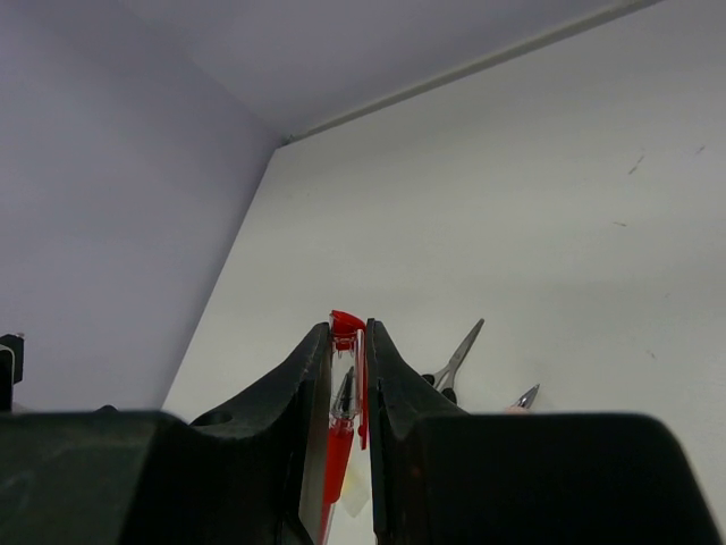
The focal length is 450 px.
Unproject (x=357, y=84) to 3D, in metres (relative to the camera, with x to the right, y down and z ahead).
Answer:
(-0.012, -0.307, 0.717)

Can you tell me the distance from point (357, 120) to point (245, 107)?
0.275 m

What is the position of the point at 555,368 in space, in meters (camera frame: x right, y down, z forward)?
(0.140, 0.068, 0.329)

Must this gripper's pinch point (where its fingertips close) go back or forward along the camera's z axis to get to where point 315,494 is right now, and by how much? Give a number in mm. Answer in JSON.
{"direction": "back", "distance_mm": 53}

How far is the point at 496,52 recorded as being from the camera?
0.579 meters

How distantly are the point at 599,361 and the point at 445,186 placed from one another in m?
0.261

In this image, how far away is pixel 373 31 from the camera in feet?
2.013

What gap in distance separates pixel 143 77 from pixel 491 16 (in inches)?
21.88

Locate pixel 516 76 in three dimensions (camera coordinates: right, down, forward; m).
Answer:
(0.174, -0.229, 0.512)

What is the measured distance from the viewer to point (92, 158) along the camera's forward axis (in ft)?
2.226

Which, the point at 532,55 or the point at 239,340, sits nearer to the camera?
the point at 532,55

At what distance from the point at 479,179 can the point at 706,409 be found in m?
0.289

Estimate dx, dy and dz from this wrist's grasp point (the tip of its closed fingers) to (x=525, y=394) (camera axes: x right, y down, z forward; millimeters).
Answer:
(125, 69, 183)

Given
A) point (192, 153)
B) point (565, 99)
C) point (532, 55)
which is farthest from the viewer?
point (192, 153)

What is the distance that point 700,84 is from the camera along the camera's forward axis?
1.164ft

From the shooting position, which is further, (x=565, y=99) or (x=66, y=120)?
(x=66, y=120)

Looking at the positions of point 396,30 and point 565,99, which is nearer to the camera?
point 565,99

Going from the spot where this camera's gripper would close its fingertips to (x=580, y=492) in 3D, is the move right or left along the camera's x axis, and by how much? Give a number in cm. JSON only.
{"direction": "right", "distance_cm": 2.0}

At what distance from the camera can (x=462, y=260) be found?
1.430 ft

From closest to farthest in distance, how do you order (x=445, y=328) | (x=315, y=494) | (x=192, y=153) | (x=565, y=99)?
(x=315, y=494), (x=445, y=328), (x=565, y=99), (x=192, y=153)

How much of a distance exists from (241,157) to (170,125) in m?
0.135

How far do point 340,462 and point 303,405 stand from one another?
8.2cm

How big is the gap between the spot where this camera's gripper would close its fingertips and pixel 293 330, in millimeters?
430

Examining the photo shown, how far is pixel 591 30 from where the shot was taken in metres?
0.466

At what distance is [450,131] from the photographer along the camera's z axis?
54.3 cm

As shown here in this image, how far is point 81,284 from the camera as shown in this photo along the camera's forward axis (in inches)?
26.14

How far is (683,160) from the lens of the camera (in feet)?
1.100
